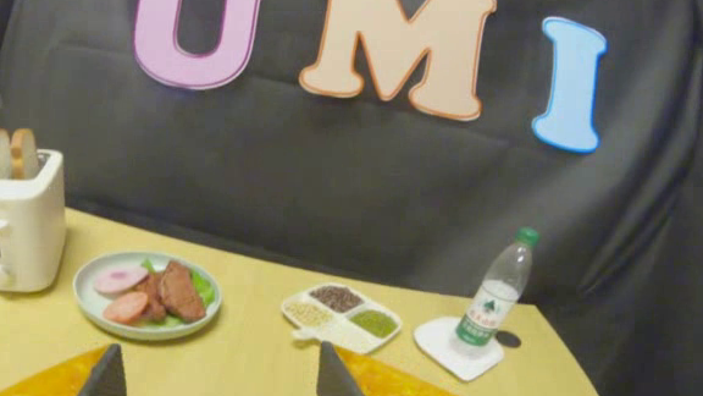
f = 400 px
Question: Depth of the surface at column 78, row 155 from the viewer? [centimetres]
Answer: About 71.7 cm.

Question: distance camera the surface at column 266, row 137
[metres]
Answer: I'd estimate 0.733 m.

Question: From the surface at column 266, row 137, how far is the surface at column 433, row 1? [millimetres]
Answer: ~449 mm

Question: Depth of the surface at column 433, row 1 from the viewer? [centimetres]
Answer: It's roughly 67.2 cm from the lens.

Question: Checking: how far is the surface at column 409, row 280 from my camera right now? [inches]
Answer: About 32.6 in from the camera.

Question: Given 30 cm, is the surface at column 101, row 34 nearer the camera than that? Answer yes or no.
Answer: no

